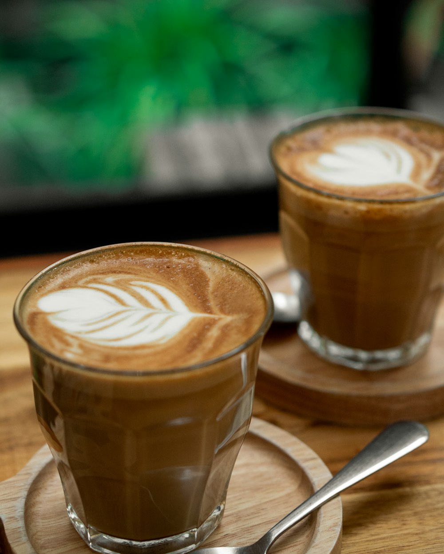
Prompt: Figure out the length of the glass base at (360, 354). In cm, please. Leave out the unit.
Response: 5

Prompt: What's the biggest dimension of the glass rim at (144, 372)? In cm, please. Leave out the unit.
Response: 8

